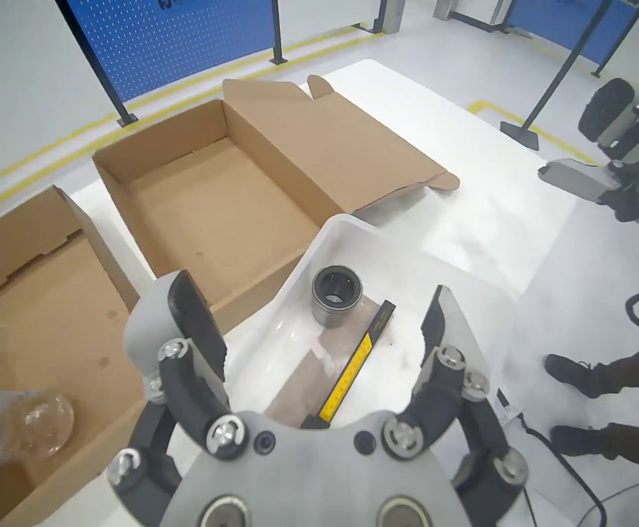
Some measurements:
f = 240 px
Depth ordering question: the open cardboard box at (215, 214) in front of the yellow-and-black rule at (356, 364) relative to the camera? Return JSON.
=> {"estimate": false}
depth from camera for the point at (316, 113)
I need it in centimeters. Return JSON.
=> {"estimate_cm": 44.7}
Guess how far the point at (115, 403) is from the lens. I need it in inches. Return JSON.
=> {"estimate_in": 9.6}
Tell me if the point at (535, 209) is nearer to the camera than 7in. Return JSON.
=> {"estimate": false}
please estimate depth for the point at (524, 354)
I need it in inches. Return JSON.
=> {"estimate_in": 38.4}
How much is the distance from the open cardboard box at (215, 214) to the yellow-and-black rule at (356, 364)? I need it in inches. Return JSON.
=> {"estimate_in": 11.4}
